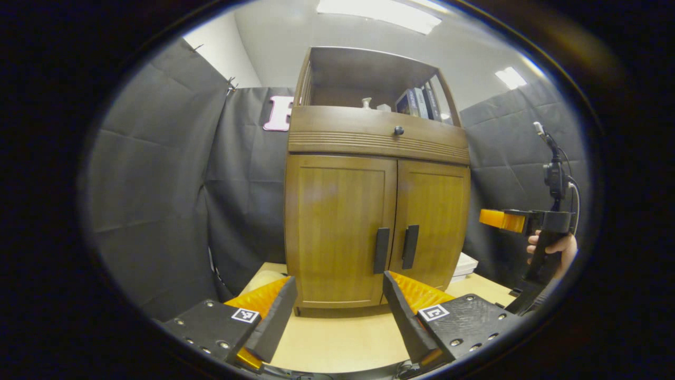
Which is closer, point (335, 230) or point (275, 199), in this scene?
point (335, 230)

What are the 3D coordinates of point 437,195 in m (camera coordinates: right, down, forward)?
(0.289, 0.009, 0.425)

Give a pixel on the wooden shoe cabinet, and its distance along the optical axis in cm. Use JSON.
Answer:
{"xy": [377, 142], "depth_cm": 41.0}

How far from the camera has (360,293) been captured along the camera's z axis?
1.378 feet

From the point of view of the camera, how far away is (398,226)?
41.6cm

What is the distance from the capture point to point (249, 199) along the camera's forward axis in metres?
0.980

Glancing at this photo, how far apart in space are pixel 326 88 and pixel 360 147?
0.711m

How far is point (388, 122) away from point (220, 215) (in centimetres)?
113.4

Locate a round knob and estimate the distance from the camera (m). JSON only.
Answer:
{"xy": [398, 130], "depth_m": 0.404}

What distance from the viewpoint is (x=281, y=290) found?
0.374 feet

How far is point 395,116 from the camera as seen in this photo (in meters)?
0.418

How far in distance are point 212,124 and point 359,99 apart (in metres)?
1.015

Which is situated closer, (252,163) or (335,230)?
(335,230)

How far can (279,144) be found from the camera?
1.028 m

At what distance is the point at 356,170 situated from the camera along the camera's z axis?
40.9 cm

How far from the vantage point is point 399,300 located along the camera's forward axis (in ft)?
0.300

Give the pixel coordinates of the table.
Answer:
(337, 343)

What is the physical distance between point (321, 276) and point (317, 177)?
0.304m

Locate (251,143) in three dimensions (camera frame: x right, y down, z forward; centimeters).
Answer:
(-57.9, -37.8, 99.9)
